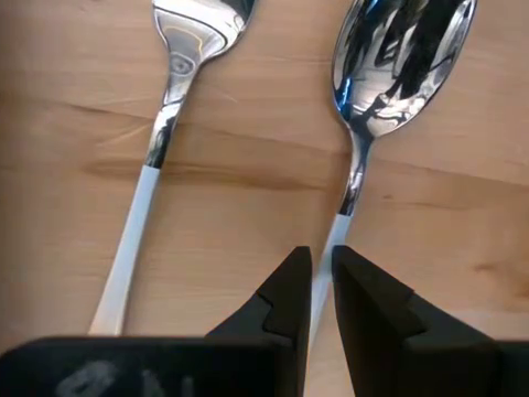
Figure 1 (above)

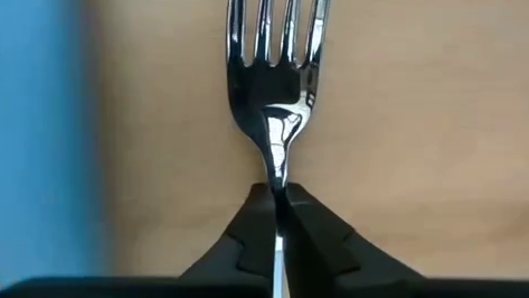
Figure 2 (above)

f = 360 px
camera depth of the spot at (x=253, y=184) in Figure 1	0.111 m.
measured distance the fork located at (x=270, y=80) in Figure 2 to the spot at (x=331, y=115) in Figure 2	0.023 m.
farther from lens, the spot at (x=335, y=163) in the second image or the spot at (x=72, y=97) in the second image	The spot at (x=335, y=163) in the second image.
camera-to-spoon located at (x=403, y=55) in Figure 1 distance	0.101 m.
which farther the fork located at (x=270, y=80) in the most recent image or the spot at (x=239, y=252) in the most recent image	The fork located at (x=270, y=80) in the most recent image.
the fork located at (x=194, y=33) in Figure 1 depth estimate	0.098 m.
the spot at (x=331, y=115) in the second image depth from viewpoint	0.116 m.
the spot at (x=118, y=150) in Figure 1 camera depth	0.104 m.
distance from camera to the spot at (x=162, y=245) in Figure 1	0.112 m.
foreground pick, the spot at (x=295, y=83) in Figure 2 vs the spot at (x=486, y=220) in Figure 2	The spot at (x=295, y=83) in Figure 2.
